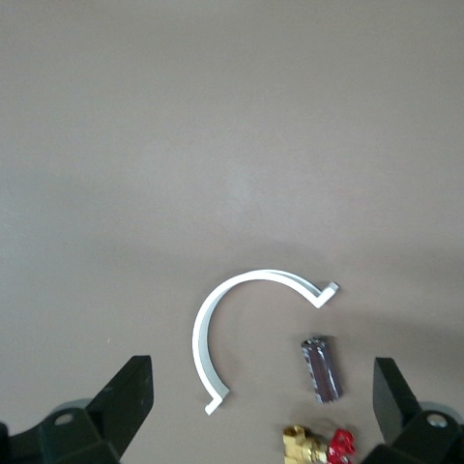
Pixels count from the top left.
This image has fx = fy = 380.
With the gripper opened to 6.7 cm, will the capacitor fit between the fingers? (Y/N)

Y

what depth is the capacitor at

Maybe 37.8 cm.

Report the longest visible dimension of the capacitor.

6.6 cm or so.

